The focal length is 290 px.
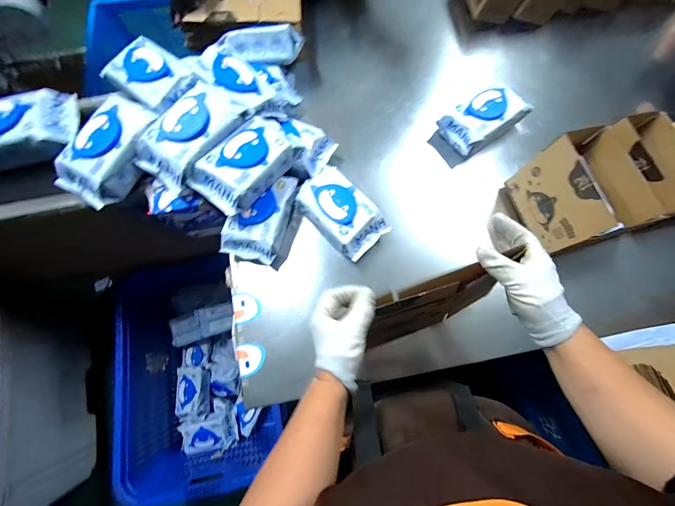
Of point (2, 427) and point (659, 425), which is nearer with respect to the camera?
point (659, 425)

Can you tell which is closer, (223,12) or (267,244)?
(267,244)

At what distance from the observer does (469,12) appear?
80.3cm

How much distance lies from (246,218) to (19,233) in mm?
1083

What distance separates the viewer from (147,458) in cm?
93.4

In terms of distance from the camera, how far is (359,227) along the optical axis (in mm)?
575

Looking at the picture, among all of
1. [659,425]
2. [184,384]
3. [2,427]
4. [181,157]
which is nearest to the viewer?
[659,425]

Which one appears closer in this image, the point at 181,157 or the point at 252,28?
the point at 181,157

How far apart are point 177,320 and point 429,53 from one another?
1.264 meters

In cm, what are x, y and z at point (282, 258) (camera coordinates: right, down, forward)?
(-12.0, 1.2, 62.6)

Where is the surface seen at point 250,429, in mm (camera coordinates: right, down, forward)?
(-330, 669, 1083)

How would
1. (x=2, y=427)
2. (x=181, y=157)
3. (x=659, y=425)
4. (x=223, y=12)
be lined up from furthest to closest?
1. (x=2, y=427)
2. (x=223, y=12)
3. (x=181, y=157)
4. (x=659, y=425)

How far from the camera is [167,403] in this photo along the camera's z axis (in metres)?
1.048

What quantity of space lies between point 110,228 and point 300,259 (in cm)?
134.8

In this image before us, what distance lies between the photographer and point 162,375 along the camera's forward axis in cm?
105.3

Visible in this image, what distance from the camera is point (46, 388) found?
96.9 cm

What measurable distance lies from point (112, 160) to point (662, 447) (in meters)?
0.827

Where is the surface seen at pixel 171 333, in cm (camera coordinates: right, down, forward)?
(-65.8, 32.1, 112.9)

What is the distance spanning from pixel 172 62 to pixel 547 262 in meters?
0.730

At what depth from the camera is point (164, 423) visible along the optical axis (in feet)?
3.339

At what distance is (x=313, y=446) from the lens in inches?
12.11

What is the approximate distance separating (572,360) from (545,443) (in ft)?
0.382

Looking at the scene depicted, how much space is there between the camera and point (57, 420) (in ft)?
3.251
